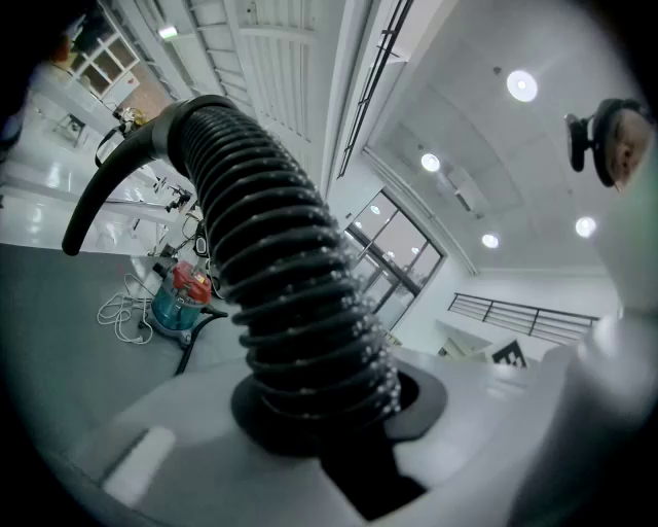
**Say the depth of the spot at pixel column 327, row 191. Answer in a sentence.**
The spot at pixel column 327, row 191 has a depth from the camera of 414.1 cm.

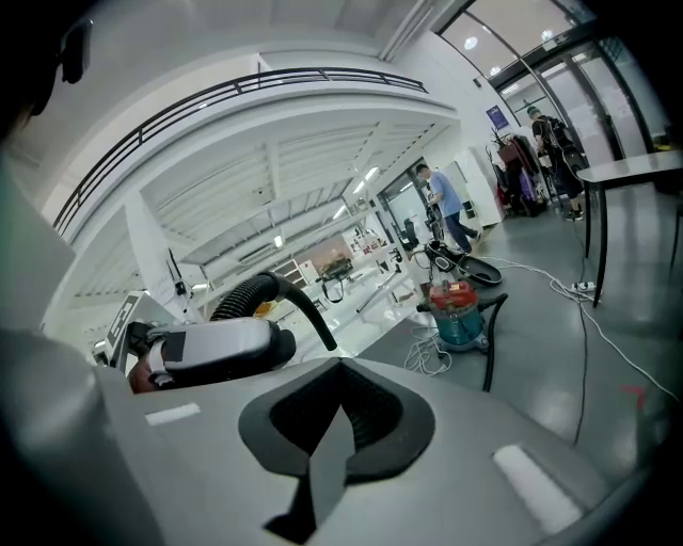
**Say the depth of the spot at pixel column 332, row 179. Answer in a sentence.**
The spot at pixel column 332, row 179 has a depth from the camera of 148.9 cm.

